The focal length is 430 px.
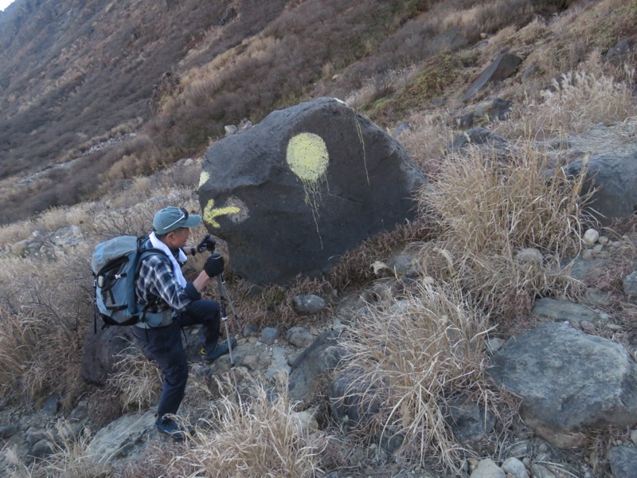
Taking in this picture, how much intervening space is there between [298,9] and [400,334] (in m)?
23.1

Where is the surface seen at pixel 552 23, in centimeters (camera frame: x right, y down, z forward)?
(544, -500, 1003)

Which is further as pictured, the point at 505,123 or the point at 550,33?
the point at 550,33

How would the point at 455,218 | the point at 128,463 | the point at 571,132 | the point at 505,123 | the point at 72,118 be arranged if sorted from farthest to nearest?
1. the point at 72,118
2. the point at 505,123
3. the point at 571,132
4. the point at 455,218
5. the point at 128,463

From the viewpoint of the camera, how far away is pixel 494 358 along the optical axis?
2574 mm

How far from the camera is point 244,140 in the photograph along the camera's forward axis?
429 centimetres

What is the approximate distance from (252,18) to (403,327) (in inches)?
1081

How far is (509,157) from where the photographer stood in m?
3.95

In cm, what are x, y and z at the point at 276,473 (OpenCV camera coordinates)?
(-22, 121, 223)

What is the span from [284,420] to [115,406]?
2.37 m

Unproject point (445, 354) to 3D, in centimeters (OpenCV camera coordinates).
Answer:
(73, 66, 250)

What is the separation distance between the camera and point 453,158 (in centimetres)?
437

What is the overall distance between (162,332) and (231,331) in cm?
100

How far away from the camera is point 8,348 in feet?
15.2

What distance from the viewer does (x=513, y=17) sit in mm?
12094

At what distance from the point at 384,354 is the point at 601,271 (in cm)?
163

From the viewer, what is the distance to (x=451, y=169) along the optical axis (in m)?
4.00

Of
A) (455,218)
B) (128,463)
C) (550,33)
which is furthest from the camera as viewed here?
(550,33)

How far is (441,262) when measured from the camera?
357 cm

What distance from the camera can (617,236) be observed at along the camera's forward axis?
10.5 feet

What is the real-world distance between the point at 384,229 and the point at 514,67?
6.60 metres

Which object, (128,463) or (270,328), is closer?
(128,463)

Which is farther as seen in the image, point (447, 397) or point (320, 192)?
point (320, 192)
